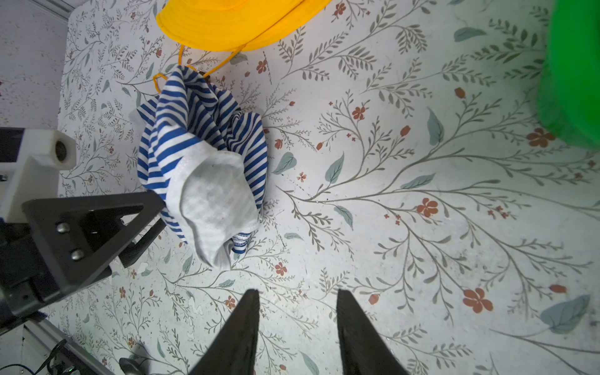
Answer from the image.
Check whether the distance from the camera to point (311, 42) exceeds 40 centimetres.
No.

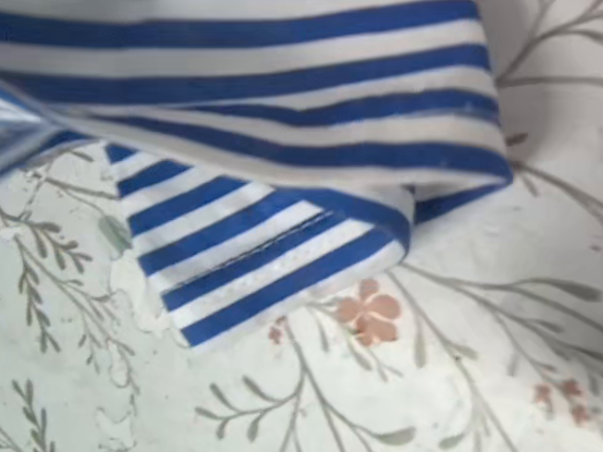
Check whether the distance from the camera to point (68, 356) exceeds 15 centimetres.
Yes.

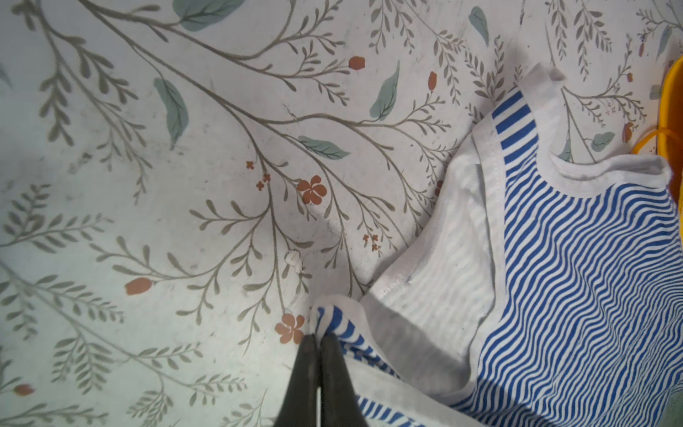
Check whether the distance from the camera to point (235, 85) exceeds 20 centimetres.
No.

